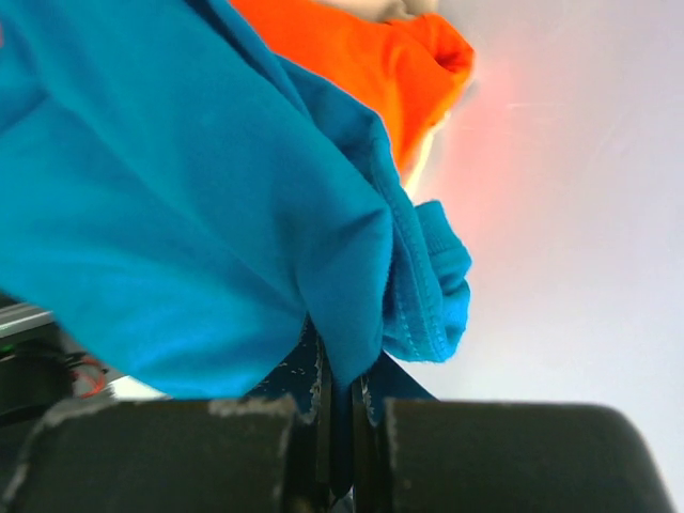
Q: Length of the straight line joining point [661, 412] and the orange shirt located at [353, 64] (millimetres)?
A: around 263 mm
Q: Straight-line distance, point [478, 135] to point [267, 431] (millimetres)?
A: around 293 mm
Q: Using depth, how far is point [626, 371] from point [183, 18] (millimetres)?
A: around 287 mm
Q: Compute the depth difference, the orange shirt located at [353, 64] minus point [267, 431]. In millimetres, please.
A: around 196 mm
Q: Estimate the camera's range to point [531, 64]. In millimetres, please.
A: around 245 mm
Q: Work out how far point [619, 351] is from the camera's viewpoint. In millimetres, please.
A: around 248 mm
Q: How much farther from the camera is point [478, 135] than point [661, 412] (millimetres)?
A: around 52 mm
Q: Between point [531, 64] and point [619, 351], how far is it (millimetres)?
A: around 178 mm
